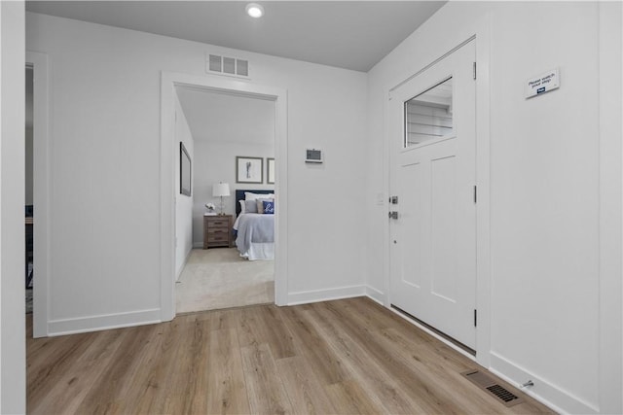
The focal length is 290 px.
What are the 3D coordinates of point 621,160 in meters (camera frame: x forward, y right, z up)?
(1.14, 1.21, 0.18)

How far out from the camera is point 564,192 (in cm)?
134

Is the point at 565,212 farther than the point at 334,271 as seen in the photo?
No

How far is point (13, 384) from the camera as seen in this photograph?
1.11 metres

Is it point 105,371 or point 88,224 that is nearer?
point 105,371

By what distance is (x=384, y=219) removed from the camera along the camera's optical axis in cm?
276

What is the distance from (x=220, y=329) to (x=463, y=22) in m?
2.75

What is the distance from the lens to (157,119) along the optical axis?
239 cm

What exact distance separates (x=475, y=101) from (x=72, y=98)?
2857 millimetres

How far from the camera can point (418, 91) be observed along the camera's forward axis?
2330 mm

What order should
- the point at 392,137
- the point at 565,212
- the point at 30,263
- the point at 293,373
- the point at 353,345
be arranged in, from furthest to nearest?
the point at 30,263 → the point at 392,137 → the point at 353,345 → the point at 293,373 → the point at 565,212

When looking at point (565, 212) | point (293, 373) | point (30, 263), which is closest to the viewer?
point (565, 212)

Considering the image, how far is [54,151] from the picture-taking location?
7.07 ft

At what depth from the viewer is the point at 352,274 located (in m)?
3.04

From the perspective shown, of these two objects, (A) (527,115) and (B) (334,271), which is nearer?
(A) (527,115)

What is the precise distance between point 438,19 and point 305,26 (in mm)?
990

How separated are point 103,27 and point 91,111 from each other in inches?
26.3

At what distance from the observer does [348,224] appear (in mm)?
3025

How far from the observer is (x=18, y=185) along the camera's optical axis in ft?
3.76

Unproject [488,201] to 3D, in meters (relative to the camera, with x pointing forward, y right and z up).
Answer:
(1.71, 1.04, 0.03)

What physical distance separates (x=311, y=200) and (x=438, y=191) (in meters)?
1.19

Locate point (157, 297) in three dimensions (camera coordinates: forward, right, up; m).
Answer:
(2.39, -1.27, -0.75)

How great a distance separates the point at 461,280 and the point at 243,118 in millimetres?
4229
